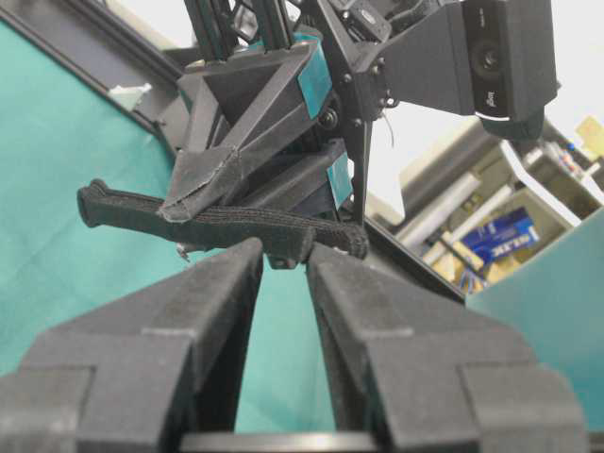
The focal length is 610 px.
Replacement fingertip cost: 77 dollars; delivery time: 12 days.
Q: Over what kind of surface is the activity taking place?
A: The activity is taking place over a plain teal surface.
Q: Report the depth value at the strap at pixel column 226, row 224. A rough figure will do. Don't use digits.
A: Seventeen centimetres.
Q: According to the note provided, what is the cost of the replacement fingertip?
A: The replacement fingertip costs 77 dollars.
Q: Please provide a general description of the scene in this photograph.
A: A black mechanical hand with jointed fingers and some teal panels reaches in from the top, with a dark, strap-like strip at its fingertips. Two blurry dark gripper fingers extend from the bottom edge toward the same strip. A teal surface lies beneath them, and various items, including a blue and yellow package, appear in the blurred background.
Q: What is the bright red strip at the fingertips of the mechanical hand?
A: The strip at the fingertips is dark, nearly black, rather than bright red, and it resembles a strap.
